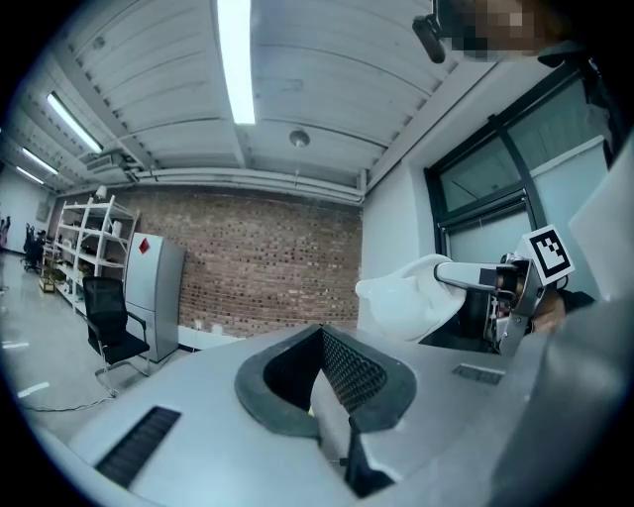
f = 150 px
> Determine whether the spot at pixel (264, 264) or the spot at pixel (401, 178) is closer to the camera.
the spot at pixel (401, 178)
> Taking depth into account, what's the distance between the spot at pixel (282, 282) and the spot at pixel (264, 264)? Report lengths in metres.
0.34 m
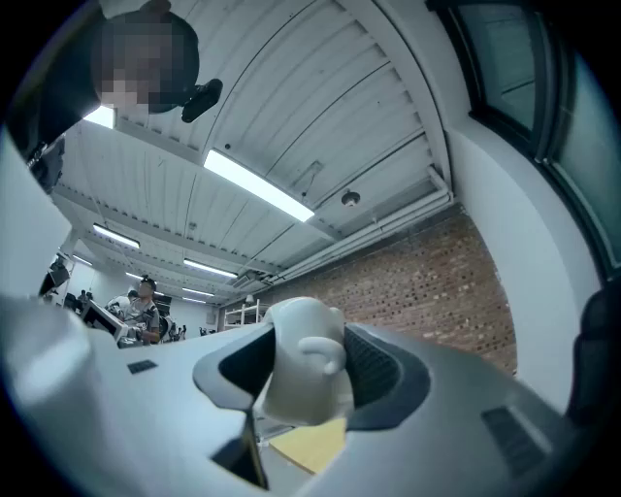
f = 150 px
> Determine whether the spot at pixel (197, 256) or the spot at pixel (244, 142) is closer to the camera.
the spot at pixel (244, 142)
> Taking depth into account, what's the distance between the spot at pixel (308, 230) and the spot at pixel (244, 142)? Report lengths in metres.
1.54 m
